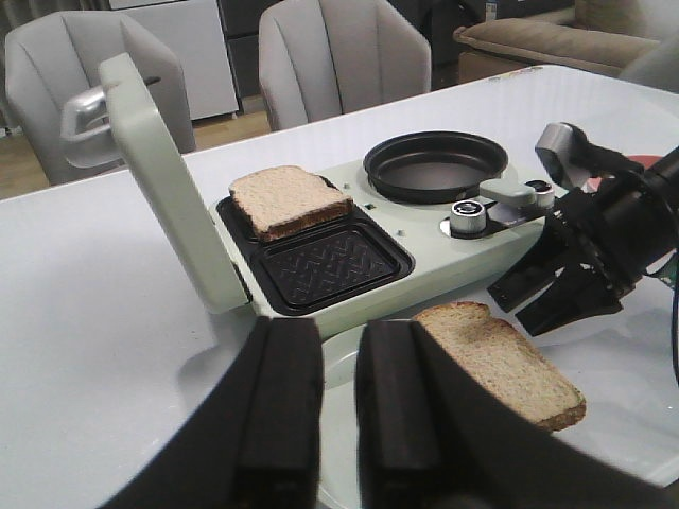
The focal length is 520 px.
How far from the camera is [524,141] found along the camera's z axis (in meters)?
0.813

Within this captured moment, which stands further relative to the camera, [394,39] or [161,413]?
[394,39]

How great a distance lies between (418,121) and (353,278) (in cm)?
54.7

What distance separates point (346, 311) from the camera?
43.4 centimetres

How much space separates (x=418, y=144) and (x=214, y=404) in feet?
2.029

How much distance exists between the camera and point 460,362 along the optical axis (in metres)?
0.397

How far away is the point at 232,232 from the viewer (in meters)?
0.546

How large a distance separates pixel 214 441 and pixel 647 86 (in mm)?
1117

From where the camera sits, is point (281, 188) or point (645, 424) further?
point (281, 188)

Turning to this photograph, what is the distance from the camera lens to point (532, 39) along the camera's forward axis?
1.696 meters

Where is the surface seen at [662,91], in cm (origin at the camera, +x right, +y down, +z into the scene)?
(57.4, -24.8, 93.5)

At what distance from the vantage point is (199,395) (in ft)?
1.433

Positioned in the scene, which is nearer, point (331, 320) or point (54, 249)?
point (331, 320)

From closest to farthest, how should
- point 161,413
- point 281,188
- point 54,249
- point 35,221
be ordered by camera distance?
point 161,413 < point 281,188 < point 54,249 < point 35,221

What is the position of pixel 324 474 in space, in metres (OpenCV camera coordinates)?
(-0.011, 0.168, 0.361)

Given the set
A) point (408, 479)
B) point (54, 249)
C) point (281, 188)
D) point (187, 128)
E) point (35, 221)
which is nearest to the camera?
point (408, 479)

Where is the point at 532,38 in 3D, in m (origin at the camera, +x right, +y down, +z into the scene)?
(0.620, -0.623, 1.698)

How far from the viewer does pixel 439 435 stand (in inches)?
3.17

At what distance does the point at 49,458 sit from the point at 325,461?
0.695ft

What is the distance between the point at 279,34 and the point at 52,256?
0.908 meters

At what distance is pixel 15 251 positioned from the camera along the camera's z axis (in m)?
0.675

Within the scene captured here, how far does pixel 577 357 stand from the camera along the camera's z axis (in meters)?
0.432

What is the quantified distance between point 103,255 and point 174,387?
272 mm
